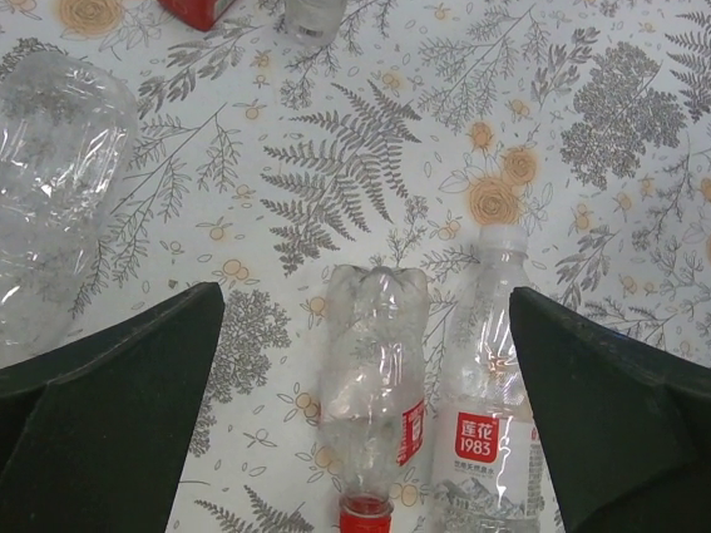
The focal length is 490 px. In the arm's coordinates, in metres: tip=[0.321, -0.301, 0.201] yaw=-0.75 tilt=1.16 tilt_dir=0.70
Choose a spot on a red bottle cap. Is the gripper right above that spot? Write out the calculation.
Red bottle cap: pixel (366, 512)
Going straight down, the gripper lands at: (293, 336)
Error right in the image ≈ 0.042 m
Error up in the image ≈ -0.100 m
Image right, in the arm's axes = (cos(yaw), sin(yaw)) = (cos(-0.75), sin(-0.75)) = (0.732, -0.682)
Image up, in the arm's axes = (-sin(yaw), cos(yaw)) = (0.682, 0.732)
Move = error right × image right + error up × image up = 0.042 × (0.732, -0.682) + (-0.100) × (0.682, 0.732) = (-0.037, -0.102) m
Goal = tip + move = (0.321, -0.301) + (-0.037, -0.102) = (0.284, -0.403) m
Length of the move = √((-0.037)² + (-0.102)²) = 0.109 m
Lined up (within 0.02 m)? 0.109 ≥ 0.02, so no
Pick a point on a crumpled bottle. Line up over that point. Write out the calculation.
Crumpled bottle: pixel (42, 182)
Going straight down, the gripper lands at: (293, 336)
Error right in the image ≈ -0.147 m
Error up in the image ≈ 0.077 m
Image right, in the arm's axes = (cos(yaw), sin(yaw)) = (cos(-0.75), sin(-0.75)) = (0.732, -0.682)
Image up, in the arm's axes = (-sin(yaw), cos(yaw)) = (0.682, 0.732)
Move = error right × image right + error up × image up = -0.147 × (0.732, -0.682) + 0.077 × (0.682, 0.732) = (-0.055, 0.157) m
Goal = tip + move = (0.321, -0.301) + (-0.055, 0.157) = (0.266, -0.144) m
Length of the move = √((-0.055)² + 0.157²) = 0.166 m
Lined up already (within 0.02 m)? 0.166 ≥ 0.02, so no
